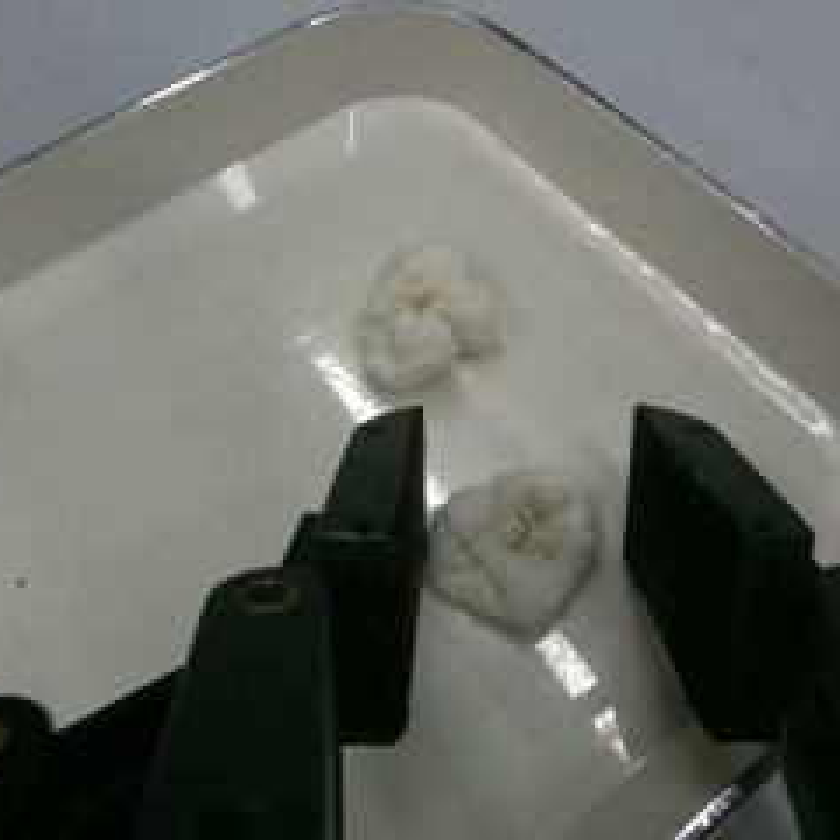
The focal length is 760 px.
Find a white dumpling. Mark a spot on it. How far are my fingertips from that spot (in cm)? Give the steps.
Where the fingertips would meet: pixel (524, 463), depth ≈ 11.2 cm
White dumpling: pixel (512, 533), depth ≈ 10.5 cm
Forward = object depth − fingertip depth = 10.5 − 11.2 = -0.7 cm
Right of the fingertips ≈ -0.2 cm
Down from the fingertips ≈ 0.9 cm
Total distance = √(forward² + right² + down²) = √((-0.7)² + (-0.2)² + 0.9²) = 1.2 cm
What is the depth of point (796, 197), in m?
0.147
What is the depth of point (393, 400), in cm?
12.6
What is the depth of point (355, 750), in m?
0.099
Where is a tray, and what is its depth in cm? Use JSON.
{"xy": [50, 393], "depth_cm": 13.2}
